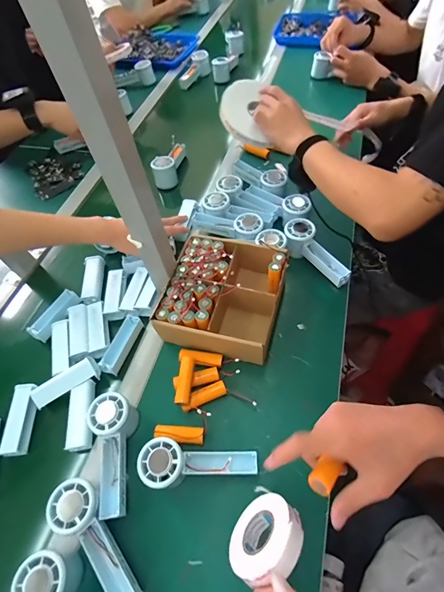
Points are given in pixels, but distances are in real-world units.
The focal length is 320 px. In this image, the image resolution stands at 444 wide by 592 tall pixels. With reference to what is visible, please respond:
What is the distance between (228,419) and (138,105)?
42.45 inches

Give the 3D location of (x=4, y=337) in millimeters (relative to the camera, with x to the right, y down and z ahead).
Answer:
(-530, 101, 785)

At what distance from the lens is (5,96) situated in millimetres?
761

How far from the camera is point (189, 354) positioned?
1.696 feet

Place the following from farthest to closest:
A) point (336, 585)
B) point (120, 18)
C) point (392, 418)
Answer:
point (120, 18) → point (336, 585) → point (392, 418)

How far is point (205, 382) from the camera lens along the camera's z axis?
49.9 centimetres

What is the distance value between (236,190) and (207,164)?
1409 millimetres

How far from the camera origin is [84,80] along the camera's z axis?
0.299 m

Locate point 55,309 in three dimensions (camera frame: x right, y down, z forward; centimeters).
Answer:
(-30.9, 2.5, 59.9)

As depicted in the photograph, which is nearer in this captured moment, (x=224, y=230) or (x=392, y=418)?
(x=392, y=418)

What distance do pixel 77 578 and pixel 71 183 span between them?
2.620 feet

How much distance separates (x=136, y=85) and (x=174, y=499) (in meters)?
1.217

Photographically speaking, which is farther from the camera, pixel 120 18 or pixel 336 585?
pixel 120 18

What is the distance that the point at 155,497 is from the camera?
1.457 feet

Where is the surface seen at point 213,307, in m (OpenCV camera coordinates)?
(-0.014, 0.019, 0.519)

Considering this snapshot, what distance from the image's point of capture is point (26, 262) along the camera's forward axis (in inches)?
27.03

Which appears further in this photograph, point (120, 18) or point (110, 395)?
point (120, 18)

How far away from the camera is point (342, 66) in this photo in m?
0.975

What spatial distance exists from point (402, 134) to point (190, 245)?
576 millimetres

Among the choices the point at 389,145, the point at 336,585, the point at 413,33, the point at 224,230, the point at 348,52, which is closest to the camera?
the point at 336,585

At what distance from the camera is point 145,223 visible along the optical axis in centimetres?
44.3

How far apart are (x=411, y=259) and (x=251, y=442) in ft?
1.932

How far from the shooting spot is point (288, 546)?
0.981ft
